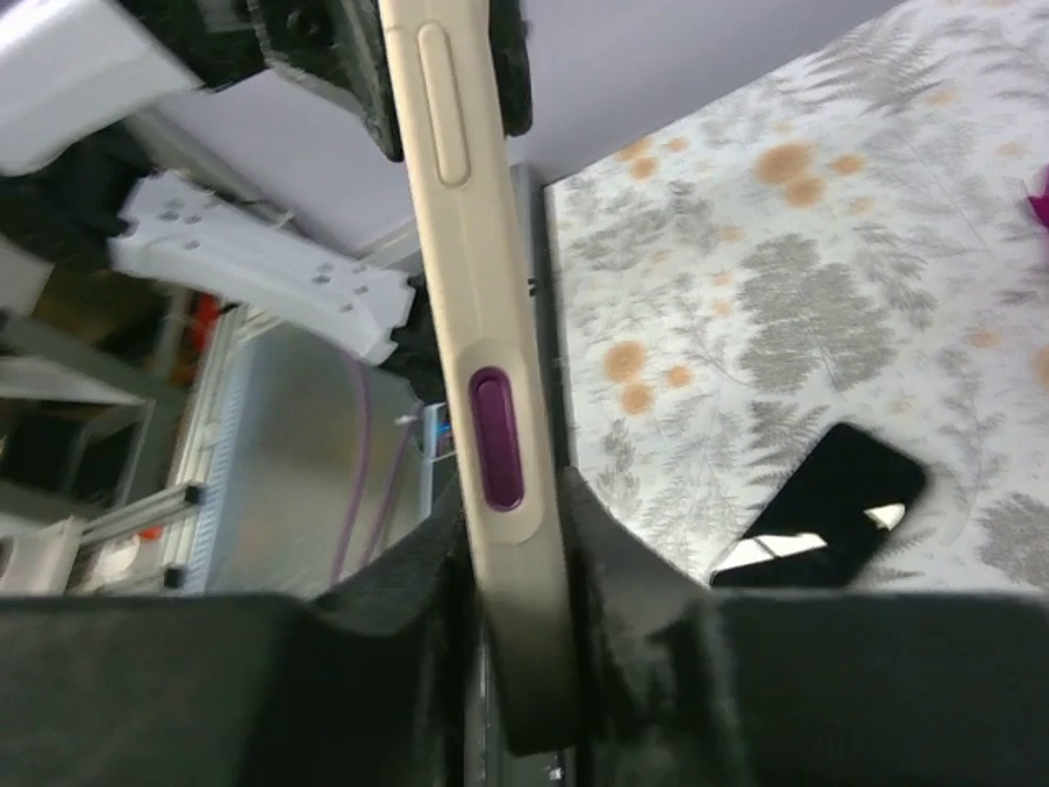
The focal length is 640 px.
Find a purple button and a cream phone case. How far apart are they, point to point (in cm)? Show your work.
Purple button: at (489, 386), depth ≈ 8.2 cm
Cream phone case: at (438, 53), depth ≈ 7.1 cm
Offset across the image ≈ 3.7 cm
Depth offset = 8.2 - 7.1 = 1.1 cm
Straight-line distance = √(offset across the image² + depth offset²) = √(3.7² + 1.1²) = 3.9 cm
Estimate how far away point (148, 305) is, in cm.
283.1
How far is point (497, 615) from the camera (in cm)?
8.8
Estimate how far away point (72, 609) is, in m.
0.034
